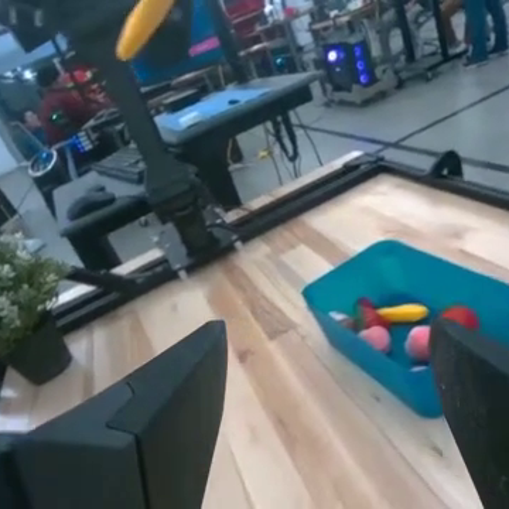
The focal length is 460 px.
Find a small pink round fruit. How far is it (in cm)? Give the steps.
Pixel: (417, 338)
Endpoints: (417, 325), (417, 361)
Span in the image = 361 - 325 = 36 px
True span ≈ 3.3 cm
Depth = focal length · true span / span in the image = 460 · 3.3 / 36 = 42.2 cm
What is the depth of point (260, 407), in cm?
45.9
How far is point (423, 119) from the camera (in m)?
3.858
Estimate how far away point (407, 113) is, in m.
4.110
